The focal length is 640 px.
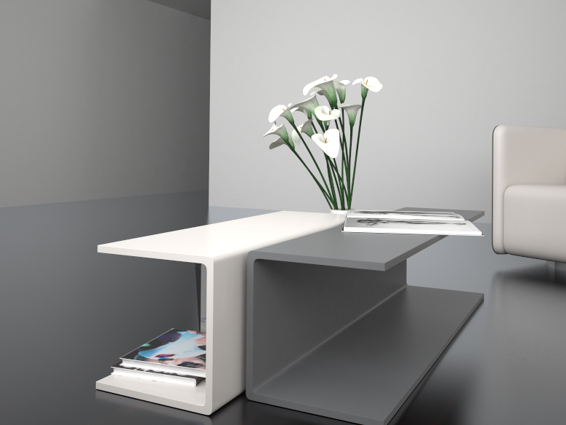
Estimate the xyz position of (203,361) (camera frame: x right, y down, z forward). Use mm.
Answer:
(-180, 333, 1481)

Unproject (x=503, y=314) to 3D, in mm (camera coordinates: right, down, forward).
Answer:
(721, 326, 2181)

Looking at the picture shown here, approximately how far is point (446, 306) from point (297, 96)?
3.62 meters

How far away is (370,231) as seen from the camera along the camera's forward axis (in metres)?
1.70

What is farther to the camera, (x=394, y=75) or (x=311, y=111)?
(x=394, y=75)

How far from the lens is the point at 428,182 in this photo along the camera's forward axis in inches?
200

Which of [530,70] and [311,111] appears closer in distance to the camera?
[311,111]

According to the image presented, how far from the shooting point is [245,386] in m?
1.40

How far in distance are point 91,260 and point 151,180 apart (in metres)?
4.50

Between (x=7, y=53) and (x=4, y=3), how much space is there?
45 centimetres

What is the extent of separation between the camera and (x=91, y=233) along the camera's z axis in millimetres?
3959

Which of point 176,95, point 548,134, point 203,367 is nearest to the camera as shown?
point 203,367

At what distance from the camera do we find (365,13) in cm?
520

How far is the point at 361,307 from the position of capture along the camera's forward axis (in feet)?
6.68

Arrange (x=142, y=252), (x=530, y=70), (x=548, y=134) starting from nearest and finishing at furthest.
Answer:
(x=142, y=252) → (x=548, y=134) → (x=530, y=70)

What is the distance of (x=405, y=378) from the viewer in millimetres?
1509

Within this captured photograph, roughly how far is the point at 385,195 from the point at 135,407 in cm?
411

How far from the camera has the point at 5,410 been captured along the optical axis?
1.31 metres

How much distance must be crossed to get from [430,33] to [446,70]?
0.32 meters

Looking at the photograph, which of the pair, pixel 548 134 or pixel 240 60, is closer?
pixel 548 134

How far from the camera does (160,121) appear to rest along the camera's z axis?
7.53 m

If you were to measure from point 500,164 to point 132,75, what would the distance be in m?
5.00

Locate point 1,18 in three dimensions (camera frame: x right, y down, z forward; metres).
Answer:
(-2.50, -1.71, 5.42)
